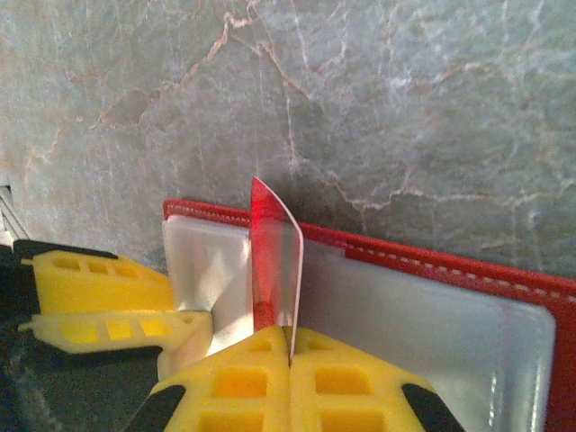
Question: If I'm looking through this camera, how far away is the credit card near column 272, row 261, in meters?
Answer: 0.111

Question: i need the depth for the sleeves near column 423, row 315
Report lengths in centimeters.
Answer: 8.1

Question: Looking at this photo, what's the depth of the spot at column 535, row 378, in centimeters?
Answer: 6.8

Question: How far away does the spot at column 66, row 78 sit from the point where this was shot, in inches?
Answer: 9.2

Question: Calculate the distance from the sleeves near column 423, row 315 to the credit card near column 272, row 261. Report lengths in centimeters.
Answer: 4.8

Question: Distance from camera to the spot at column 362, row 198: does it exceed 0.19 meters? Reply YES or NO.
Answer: NO

